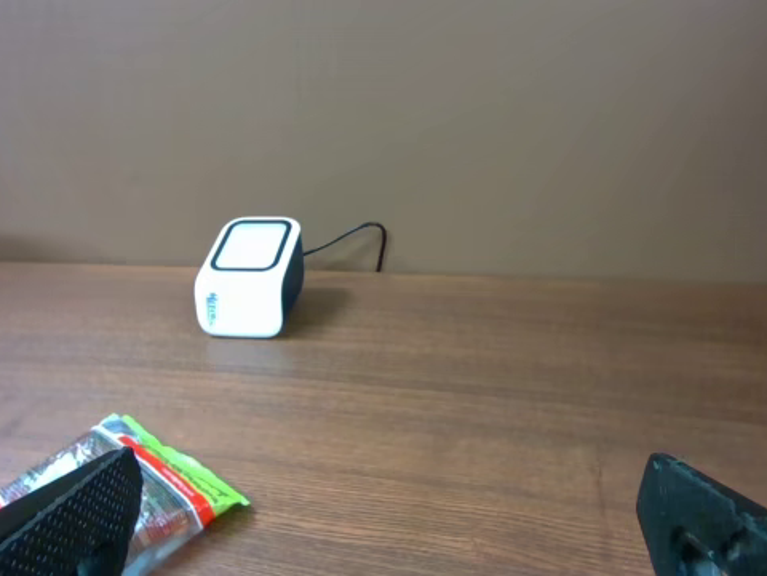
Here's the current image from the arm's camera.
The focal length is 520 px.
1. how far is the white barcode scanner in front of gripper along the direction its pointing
37.3 centimetres
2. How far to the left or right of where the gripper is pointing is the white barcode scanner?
left by 13.8 centimetres
